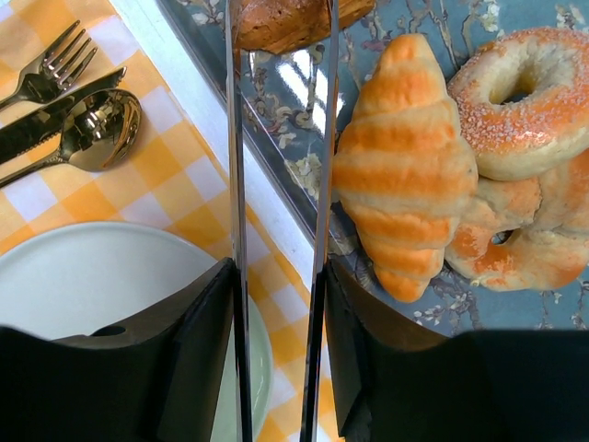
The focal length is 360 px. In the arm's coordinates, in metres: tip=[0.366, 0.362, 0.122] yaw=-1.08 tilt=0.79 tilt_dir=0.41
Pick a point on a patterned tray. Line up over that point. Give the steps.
Patterned tray: at (304, 84)
Where the gripper would land: (273, 236)
Gap right in the picture ~ 0.019 m
Gap up in the picture ~ 0.101 m
Picture right, in the arm's axes = (cos(yaw), sin(yaw)) = (cos(-1.08), sin(-1.08)) = (0.471, -0.882)
Picture up, in the arm's axes = (-sin(yaw), cos(yaw)) = (0.882, 0.471)
Move = gap right * picture right + gap up * picture up = 0.019 * (0.471, -0.882) + 0.101 * (0.882, 0.471) = (0.098, 0.031) m
Goal = tip + move = (0.366, 0.362) + (0.098, 0.031) = (0.464, 0.393) m
Distance to move = sqrt(0.098**2 + 0.031**2) = 0.103 m
Lined up already (within 0.02 m)? 0.103 >= 0.02, so no
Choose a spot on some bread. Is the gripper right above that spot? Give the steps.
Bread: at (281, 23)
Where the gripper would land: (273, 236)
Gap right in the picture ~ 0.003 m
Gap up in the picture ~ 0.130 m
Picture right, in the arm's axes = (cos(yaw), sin(yaw)) = (cos(-1.08), sin(-1.08)) = (0.471, -0.882)
Picture up, in the arm's axes = (-sin(yaw), cos(yaw)) = (0.882, 0.471)
Move = gap right * picture right + gap up * picture up = 0.003 * (0.471, -0.882) + 0.130 * (0.882, 0.471) = (0.116, 0.059) m
Goal = tip + move = (0.366, 0.362) + (0.116, 0.059) = (0.482, 0.421) m
Distance to move = sqrt(0.116**2 + 0.059**2) = 0.130 m
Lined up (within 0.02 m)? 0.130 >= 0.02, so no
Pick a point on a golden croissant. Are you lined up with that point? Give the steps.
Golden croissant: at (405, 165)
Where the gripper would land: (273, 236)
Gap right in the picture ~ 0.063 m
Gap up in the picture ~ 0.045 m
Picture right, in the arm's axes = (cos(yaw), sin(yaw)) = (cos(-1.08), sin(-1.08)) = (0.471, -0.882)
Picture up, in the arm's axes = (-sin(yaw), cos(yaw)) = (0.882, 0.471)
Move = gap right * picture right + gap up * picture up = 0.063 * (0.471, -0.882) + 0.045 * (0.882, 0.471) = (0.069, -0.034) m
Goal = tip + move = (0.366, 0.362) + (0.069, -0.034) = (0.435, 0.328) m
Distance to move = sqrt(0.069**2 + (-0.034)**2) = 0.077 m
Lined up (within 0.02 m)? 0.077 >= 0.02, so no
